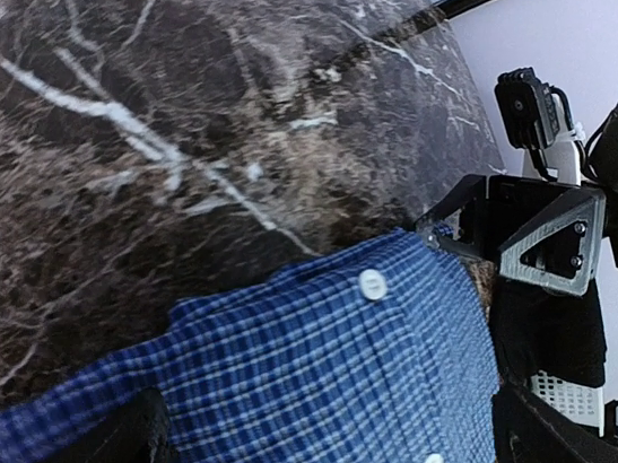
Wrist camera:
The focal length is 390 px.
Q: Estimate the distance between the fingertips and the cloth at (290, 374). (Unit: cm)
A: Roughly 2.7 cm.
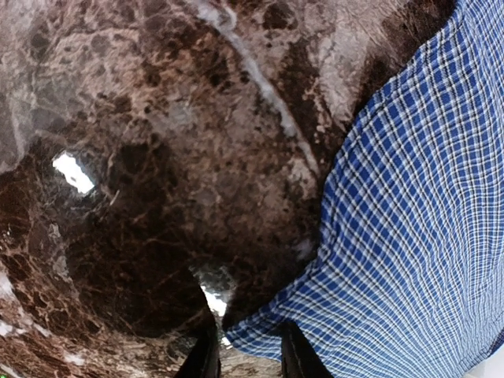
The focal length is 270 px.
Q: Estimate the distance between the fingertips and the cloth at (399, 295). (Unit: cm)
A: Roughly 7.7 cm.
